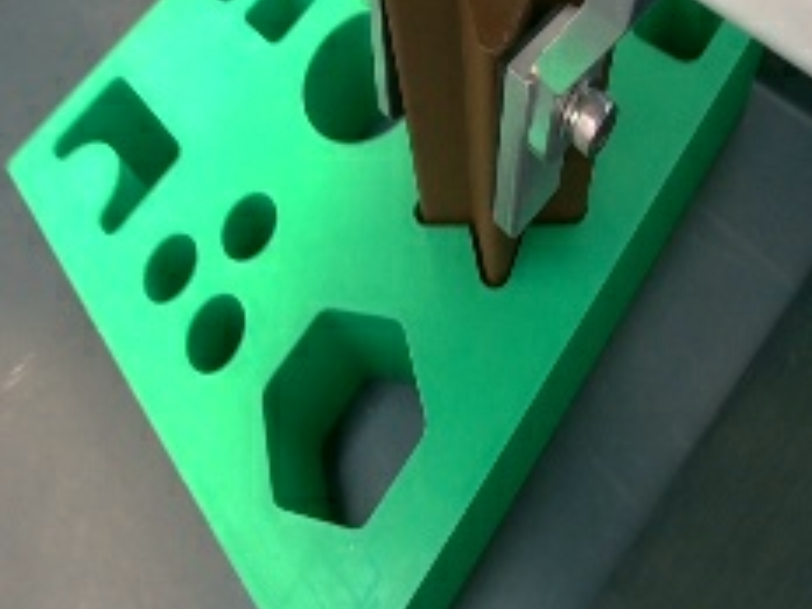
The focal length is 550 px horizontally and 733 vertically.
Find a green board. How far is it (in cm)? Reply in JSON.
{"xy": [225, 197], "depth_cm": 19.7}
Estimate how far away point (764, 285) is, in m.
0.20
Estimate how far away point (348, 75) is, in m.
0.23
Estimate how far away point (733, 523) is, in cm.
15.5
